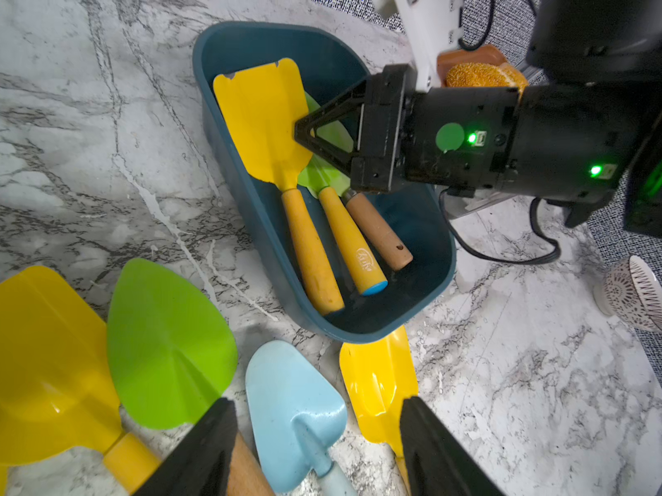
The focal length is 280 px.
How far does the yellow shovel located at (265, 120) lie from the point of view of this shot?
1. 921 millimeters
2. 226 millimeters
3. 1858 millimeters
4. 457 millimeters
2.

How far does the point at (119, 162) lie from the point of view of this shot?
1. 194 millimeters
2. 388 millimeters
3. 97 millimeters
1.

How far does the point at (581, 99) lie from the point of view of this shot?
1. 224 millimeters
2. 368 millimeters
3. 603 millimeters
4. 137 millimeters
4.

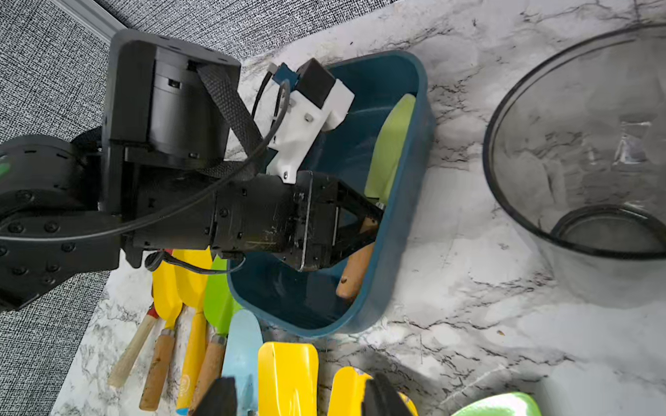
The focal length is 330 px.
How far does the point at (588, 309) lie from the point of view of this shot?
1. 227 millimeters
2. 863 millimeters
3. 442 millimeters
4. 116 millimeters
1.

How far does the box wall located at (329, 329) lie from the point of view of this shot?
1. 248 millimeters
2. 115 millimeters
1.

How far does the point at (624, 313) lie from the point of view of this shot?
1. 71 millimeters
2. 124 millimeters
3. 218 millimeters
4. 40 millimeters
3.

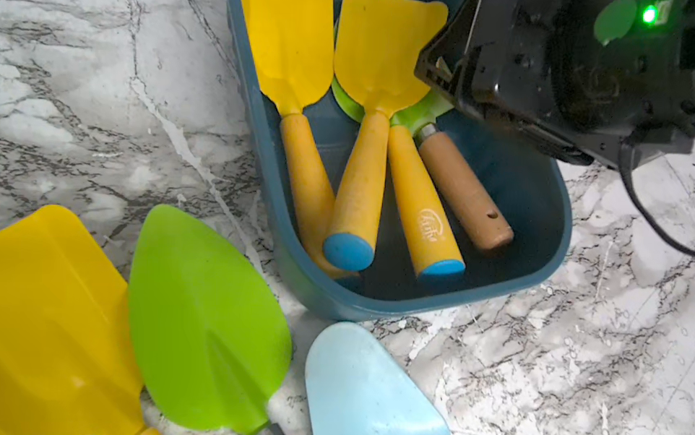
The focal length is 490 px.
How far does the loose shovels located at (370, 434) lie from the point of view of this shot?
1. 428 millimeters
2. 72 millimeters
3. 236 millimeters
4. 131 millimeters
3.

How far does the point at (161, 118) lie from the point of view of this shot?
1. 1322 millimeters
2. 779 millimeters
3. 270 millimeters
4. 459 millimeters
3.

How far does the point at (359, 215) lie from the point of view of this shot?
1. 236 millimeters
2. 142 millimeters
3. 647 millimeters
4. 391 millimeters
1.

